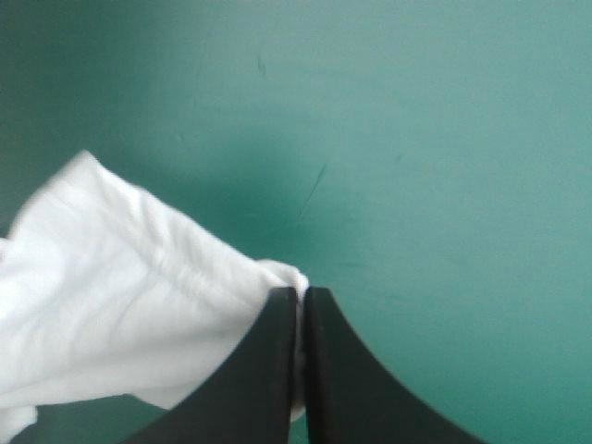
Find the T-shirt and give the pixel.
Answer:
(120, 305)

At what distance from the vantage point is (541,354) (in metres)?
0.244

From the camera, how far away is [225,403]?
69 millimetres

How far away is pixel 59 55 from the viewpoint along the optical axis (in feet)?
0.666

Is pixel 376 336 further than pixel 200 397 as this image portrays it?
Yes

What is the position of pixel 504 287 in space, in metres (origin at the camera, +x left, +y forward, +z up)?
(-0.108, 0.238, -0.045)

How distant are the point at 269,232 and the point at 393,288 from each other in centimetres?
7.0

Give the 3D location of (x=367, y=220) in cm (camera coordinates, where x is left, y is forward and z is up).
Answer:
(-3.6, 22.7, -1.0)

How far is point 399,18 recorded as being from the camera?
0.699 ft

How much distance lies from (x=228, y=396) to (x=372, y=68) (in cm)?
17.8

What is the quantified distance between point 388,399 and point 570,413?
0.237 m

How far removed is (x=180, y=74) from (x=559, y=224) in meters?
0.201

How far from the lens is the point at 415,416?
66mm

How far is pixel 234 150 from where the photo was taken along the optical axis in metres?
0.216

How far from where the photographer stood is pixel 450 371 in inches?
9.48

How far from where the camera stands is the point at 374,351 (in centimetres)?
23.6

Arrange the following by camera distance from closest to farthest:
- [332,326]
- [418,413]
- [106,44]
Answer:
[418,413] < [332,326] < [106,44]

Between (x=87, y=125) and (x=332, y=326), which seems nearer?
(x=332, y=326)
